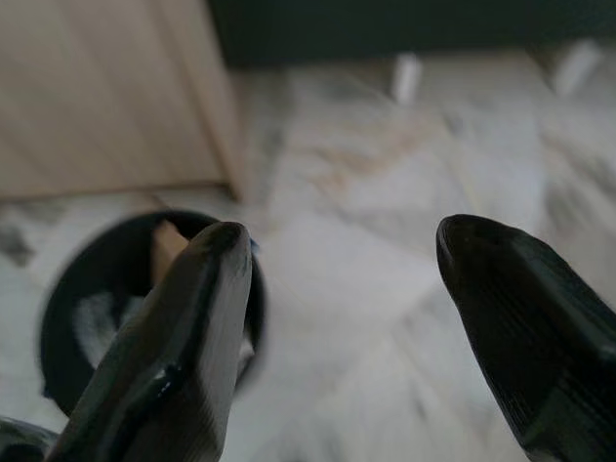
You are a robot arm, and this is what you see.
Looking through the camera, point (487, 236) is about 8cm away.
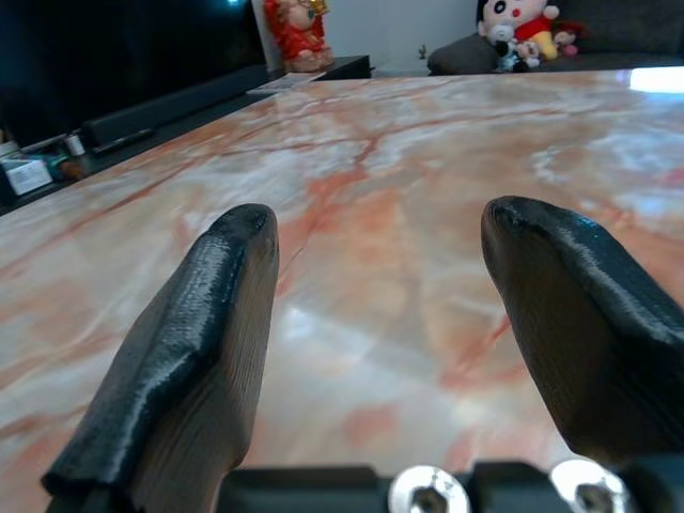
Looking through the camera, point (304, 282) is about 28cm away.
